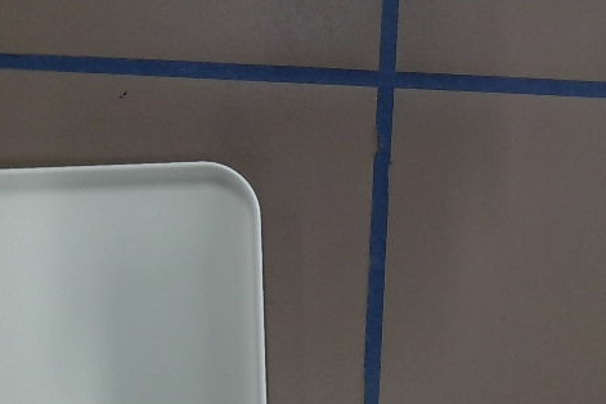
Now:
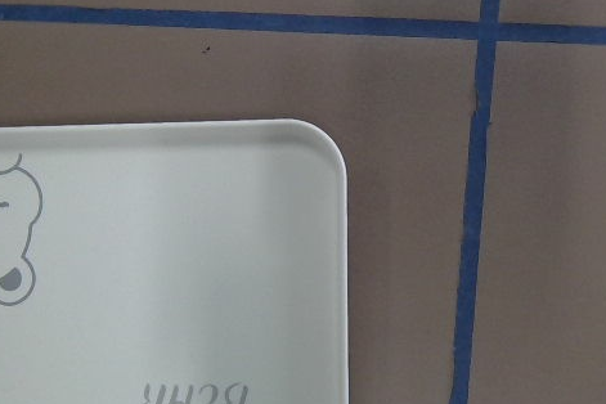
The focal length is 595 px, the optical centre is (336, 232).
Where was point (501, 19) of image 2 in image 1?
[397, 69]
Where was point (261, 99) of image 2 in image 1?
[177, 142]
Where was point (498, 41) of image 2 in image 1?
[396, 88]
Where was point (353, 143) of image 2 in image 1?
[266, 182]
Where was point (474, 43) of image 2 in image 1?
[374, 89]
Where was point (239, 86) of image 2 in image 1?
[156, 130]
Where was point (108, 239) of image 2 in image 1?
[27, 280]
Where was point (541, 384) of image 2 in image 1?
[443, 399]
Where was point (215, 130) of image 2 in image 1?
[133, 172]
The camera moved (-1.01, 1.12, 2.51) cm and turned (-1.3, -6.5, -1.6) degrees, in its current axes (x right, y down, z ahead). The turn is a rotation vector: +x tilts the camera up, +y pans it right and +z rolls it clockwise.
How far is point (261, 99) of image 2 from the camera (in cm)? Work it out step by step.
Match in image 1: (177, 142)
Lens distortion: small
Corrected for the turn = (177, 142) rotated by (1.3, 6.5, 1.6) degrees = (250, 127)
Disparity in y = 127 - 99 = 28 px
Pixels from centre = 127 - 232 = -105 px
Depth = (focal length * move down - pixels from centre * move ahead) / disparity = (595 * 1.12 - (-105) * 2.51) / 28 = (666.4 - (-263.55)) / 28 = 929.95 / 28 = 33.2 cm
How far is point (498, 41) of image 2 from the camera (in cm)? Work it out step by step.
Match in image 1: (396, 88)
Lens distortion: small
Corrected for the turn = (396, 88) rotated by (1.3, 6.5, 1.6) degrees = (470, 74)
Disparity in y = 74 - 41 = 33 px
Pixels from centre = 74 - 232 = -158 px
Depth = (focal length * move down - pixels from centre * move ahead) / disparity = (595 * 1.12 - (-158) * 2.51) / 33 = (666.4 - (-396.58)) / 33 = 1062.98 / 33 = 32.2 cm
